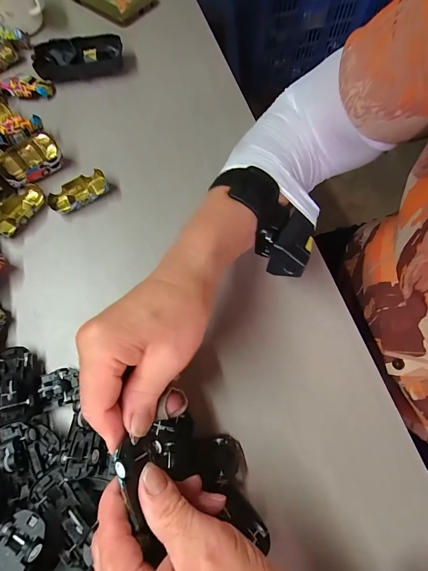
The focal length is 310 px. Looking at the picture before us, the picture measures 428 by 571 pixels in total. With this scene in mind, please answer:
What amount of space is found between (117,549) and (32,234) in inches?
11.32

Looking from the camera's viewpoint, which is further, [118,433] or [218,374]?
[218,374]

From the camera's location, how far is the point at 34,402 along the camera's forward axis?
0.815ft

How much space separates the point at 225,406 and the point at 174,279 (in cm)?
13.3

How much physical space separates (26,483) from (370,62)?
38.5 cm

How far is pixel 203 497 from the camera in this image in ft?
0.64

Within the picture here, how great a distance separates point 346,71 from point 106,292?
27.2 cm

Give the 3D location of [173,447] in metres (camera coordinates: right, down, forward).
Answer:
(-0.031, 0.124, 0.236)

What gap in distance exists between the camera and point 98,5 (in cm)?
43.1

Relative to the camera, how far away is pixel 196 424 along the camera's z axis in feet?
0.83

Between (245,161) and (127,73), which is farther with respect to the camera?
(127,73)

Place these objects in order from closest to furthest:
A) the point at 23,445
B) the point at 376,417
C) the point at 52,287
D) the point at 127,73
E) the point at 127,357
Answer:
the point at 127,357
the point at 23,445
the point at 376,417
the point at 52,287
the point at 127,73

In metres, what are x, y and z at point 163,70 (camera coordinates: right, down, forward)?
(-0.078, -0.329, 0.472)

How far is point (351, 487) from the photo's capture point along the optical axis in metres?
0.24

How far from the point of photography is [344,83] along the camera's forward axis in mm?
226

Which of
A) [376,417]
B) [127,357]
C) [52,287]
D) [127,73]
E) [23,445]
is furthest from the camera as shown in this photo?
[127,73]

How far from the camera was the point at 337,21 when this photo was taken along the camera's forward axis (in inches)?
55.09

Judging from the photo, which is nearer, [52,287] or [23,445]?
[23,445]

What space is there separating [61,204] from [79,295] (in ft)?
0.34

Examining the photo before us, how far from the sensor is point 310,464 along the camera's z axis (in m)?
0.25

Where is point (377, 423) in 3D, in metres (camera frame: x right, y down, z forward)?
(0.136, 0.115, 0.256)

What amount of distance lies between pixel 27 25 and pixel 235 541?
0.61m

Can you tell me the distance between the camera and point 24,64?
42.1 cm
